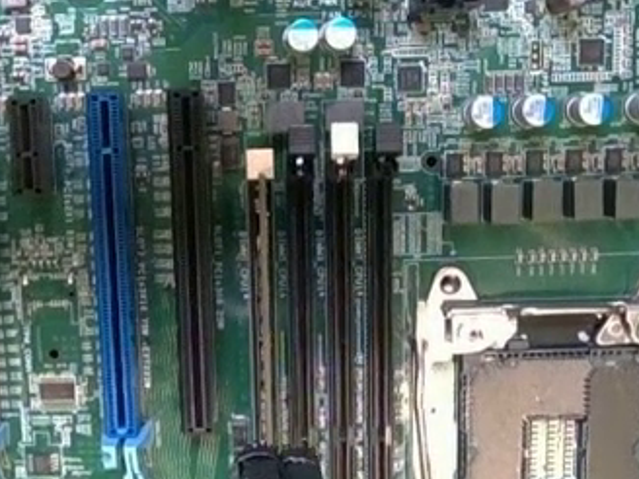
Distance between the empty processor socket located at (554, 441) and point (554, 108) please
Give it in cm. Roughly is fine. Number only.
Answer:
9
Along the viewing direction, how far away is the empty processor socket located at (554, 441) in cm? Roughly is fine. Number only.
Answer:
22
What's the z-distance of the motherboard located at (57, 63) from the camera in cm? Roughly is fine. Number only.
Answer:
19
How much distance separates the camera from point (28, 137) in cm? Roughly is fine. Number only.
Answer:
18
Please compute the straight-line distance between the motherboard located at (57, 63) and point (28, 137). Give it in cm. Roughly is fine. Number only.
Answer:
2
